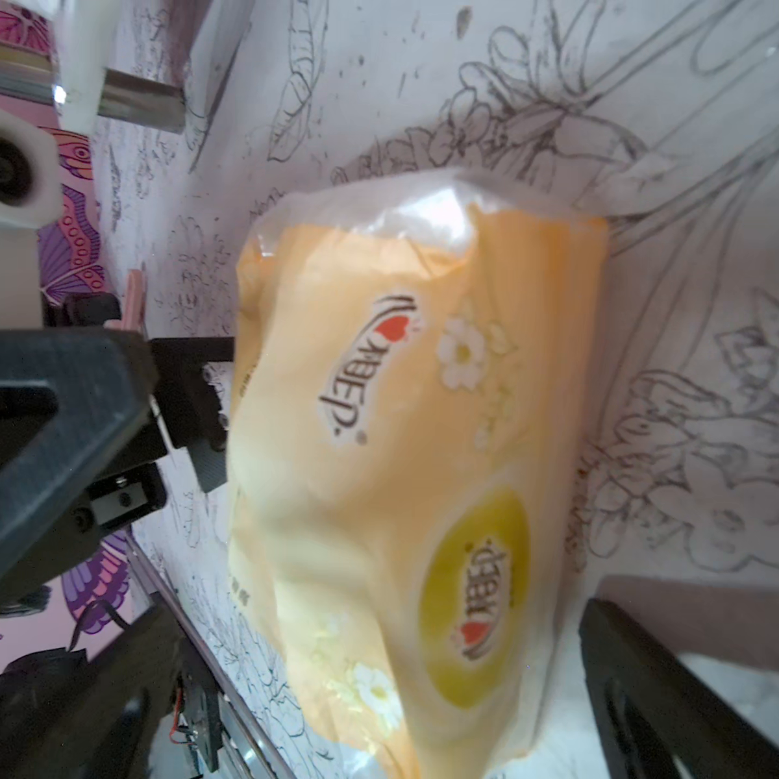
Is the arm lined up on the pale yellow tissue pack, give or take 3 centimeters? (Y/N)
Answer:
N.
